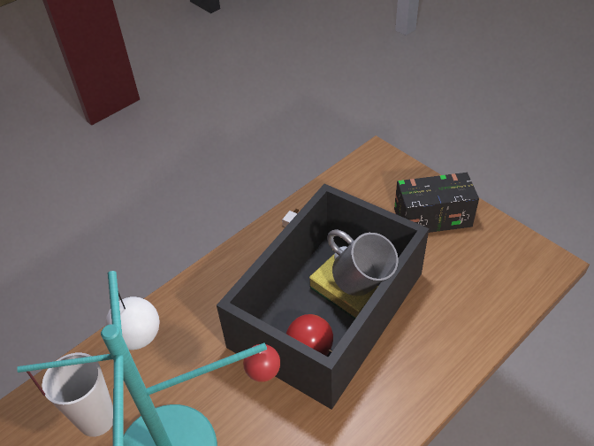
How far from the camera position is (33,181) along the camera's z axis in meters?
2.361

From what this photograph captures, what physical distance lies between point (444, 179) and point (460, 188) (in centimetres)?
3.6

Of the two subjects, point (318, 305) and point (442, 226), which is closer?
point (318, 305)

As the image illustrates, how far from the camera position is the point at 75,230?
2190 millimetres

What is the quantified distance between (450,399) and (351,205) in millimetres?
349

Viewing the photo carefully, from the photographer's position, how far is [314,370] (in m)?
0.902

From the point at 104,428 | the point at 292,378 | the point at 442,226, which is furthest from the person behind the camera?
the point at 442,226

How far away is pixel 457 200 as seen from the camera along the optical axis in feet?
3.704

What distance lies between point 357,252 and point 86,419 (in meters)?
0.489

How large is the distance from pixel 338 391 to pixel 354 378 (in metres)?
0.053

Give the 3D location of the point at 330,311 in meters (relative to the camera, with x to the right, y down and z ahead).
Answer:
(0.056, 0.149, 1.072)

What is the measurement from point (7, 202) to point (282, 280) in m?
1.578

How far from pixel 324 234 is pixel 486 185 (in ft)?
4.113

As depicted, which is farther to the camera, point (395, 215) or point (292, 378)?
point (395, 215)

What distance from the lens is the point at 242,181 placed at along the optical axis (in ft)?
7.593

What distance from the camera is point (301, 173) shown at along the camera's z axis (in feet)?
7.651

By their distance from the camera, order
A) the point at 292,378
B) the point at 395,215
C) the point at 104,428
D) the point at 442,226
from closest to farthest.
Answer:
the point at 104,428
the point at 292,378
the point at 395,215
the point at 442,226

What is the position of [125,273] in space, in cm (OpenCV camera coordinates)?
(-54.8, 16.2, 205.4)

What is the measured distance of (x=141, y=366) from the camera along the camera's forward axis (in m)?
1.022

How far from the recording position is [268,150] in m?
2.421

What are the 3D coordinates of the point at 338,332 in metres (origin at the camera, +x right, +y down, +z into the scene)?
(0.067, 0.178, 1.045)

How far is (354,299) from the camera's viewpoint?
1.048m
